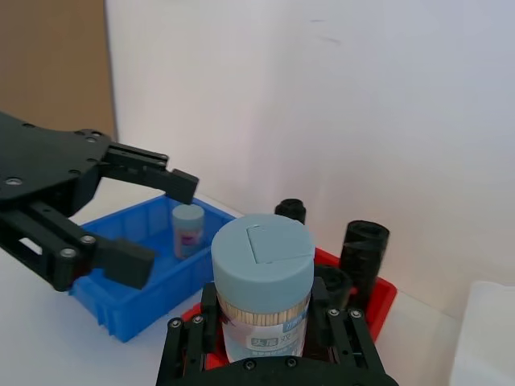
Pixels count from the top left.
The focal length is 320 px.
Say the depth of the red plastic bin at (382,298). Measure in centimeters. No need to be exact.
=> 40
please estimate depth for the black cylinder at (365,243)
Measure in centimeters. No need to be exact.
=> 34
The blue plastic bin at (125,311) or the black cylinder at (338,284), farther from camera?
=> blue plastic bin
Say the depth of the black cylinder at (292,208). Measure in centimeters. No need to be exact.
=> 38
